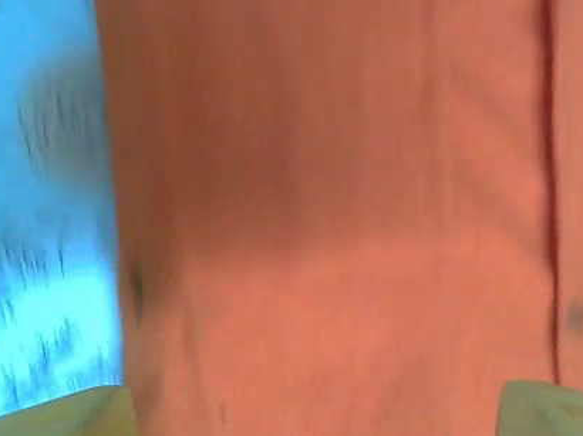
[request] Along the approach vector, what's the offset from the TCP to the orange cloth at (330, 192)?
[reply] 88 millimeters
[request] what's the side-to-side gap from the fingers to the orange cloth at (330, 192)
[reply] 5 millimeters right
